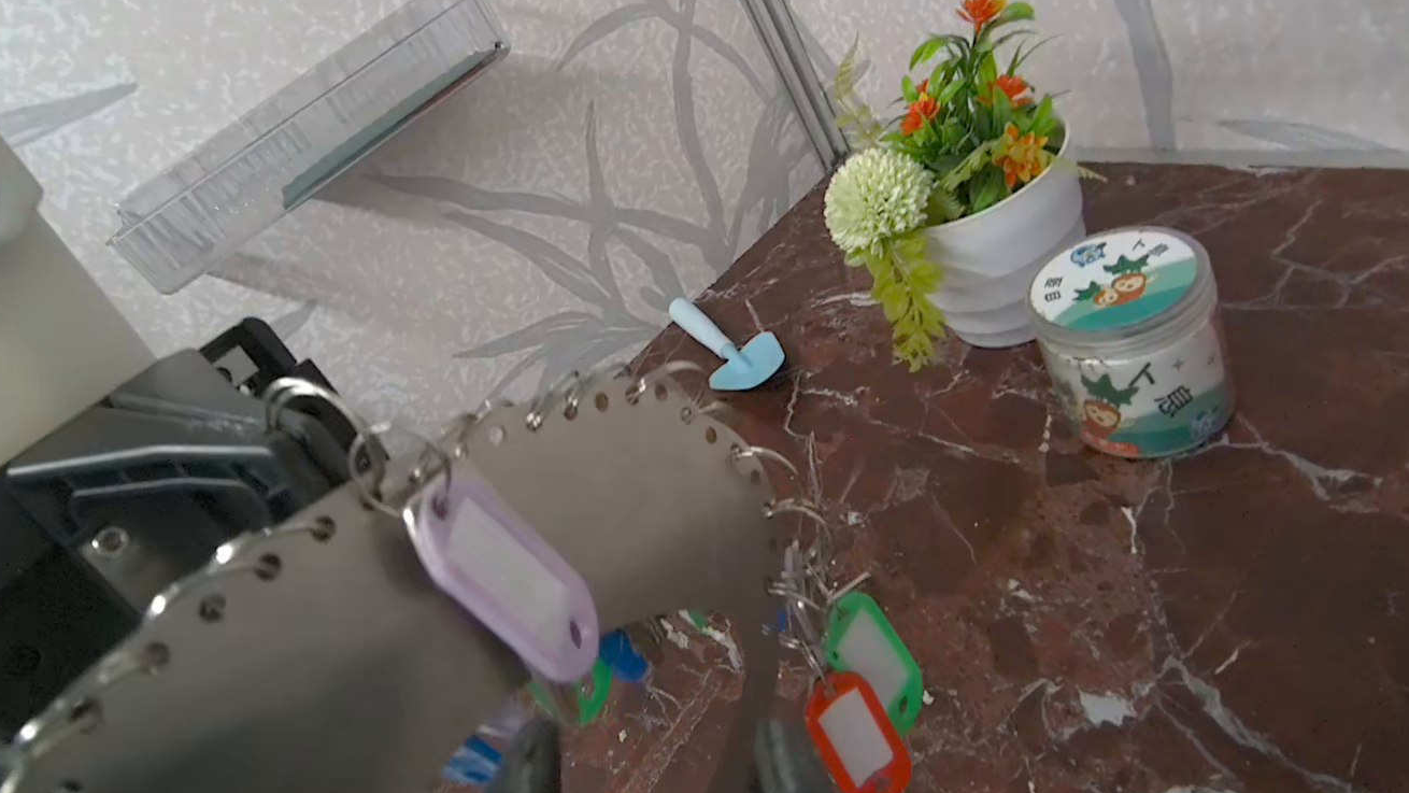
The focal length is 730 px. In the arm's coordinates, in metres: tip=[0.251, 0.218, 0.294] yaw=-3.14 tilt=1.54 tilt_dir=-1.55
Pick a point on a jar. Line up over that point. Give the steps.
Jar: pixel (1128, 292)
Going straight down, the gripper lands: below the picture
Gap right in the picture ≈ 0.179 m
Gap up in the picture ≈ 0.273 m
Picture right, in the arm's axes = (cos(yaw), sin(yaw)) = (cos(-3.14), sin(-3.14)) = (-1.000, -0.002)
Picture up, in the arm's axes = (-sin(yaw), cos(yaw)) = (0.002, -1.000)
Move = gap right × picture right + gap up × picture up = 0.179 × (-1.000, -0.002) + 0.273 × (0.002, -1.000) = (-0.178, -0.273) m
New position = tip + move = (0.251, 0.218) + (-0.178, -0.273) = (0.073, -0.055) m
Distance to move = √((-0.178)² + (-0.273)²) = 0.326 m
Lined up already (within 0.02 m)? 0.326 ≥ 0.02, so no
